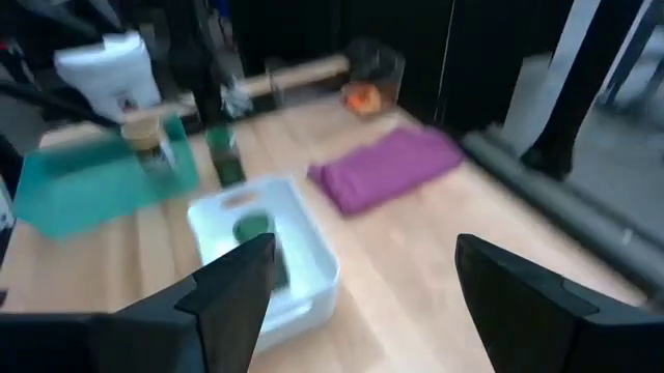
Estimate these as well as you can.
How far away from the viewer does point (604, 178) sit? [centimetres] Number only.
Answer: 174.9
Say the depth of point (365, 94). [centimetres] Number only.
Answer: 74.5
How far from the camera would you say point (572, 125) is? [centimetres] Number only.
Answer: 163.3
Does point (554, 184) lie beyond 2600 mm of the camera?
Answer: No.
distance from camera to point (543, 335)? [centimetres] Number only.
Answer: 6.8
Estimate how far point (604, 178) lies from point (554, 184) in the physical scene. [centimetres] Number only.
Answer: 27.4
